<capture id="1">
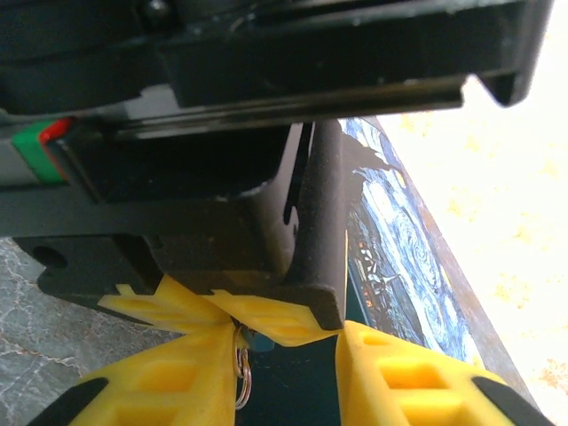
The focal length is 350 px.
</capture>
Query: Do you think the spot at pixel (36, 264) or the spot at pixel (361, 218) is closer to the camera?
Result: The spot at pixel (36, 264)
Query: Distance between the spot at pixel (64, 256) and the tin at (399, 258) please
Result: ~15.6 centimeters
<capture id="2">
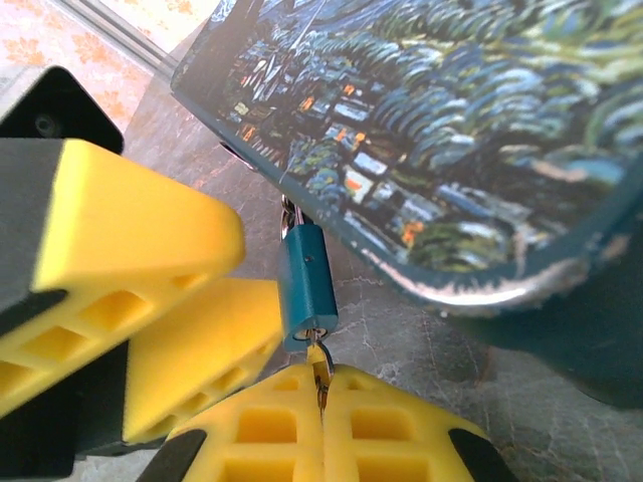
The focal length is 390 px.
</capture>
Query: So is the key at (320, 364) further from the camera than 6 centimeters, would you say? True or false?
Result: True
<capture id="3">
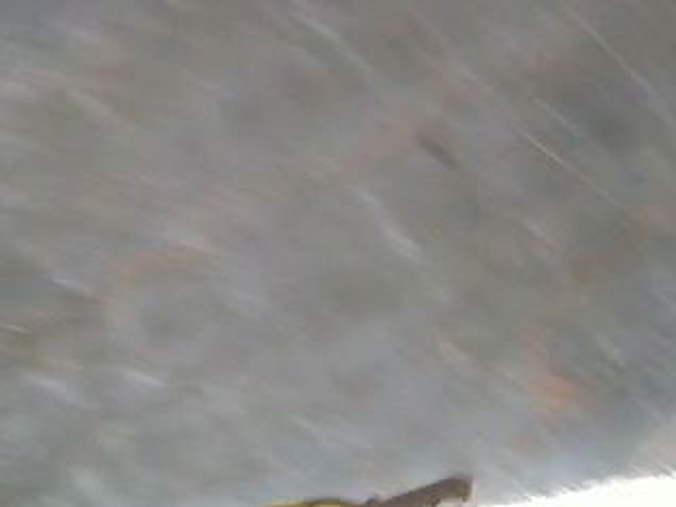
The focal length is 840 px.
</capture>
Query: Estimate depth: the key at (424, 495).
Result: ~20.6 centimeters
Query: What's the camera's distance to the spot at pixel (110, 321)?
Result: ~22.3 centimeters
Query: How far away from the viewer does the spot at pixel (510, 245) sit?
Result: ~19.3 centimeters
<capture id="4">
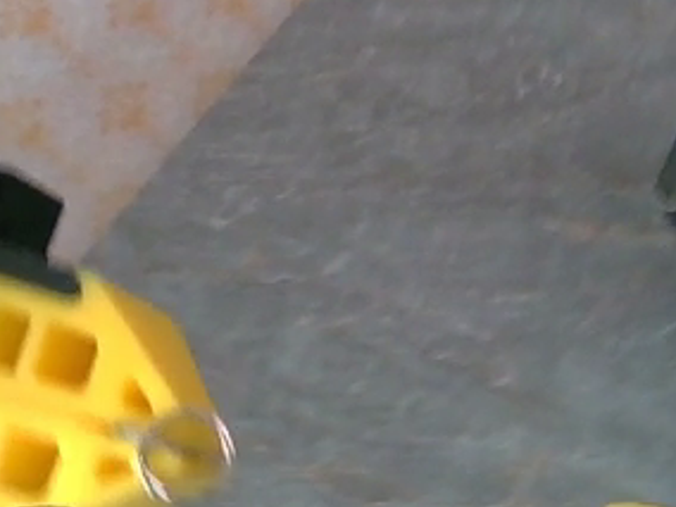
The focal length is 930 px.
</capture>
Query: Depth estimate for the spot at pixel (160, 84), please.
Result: ~82.6 centimeters
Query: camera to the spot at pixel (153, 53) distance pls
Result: ~81.2 centimeters
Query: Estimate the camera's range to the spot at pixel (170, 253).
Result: ~72.1 centimeters
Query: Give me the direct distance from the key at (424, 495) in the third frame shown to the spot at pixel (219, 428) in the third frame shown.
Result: ~5.5 centimeters
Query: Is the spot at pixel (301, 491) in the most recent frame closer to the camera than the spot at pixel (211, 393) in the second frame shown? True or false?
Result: False
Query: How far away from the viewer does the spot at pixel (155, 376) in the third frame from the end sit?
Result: ~11.9 centimeters
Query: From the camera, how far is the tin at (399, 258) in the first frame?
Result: ~18.1 centimeters
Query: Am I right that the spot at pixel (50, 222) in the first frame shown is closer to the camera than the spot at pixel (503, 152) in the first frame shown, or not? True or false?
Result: True
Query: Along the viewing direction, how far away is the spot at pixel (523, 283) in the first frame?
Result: ~49.0 centimeters
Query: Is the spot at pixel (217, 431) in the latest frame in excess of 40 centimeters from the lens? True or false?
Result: False
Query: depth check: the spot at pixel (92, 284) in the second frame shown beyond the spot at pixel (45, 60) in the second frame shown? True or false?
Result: False
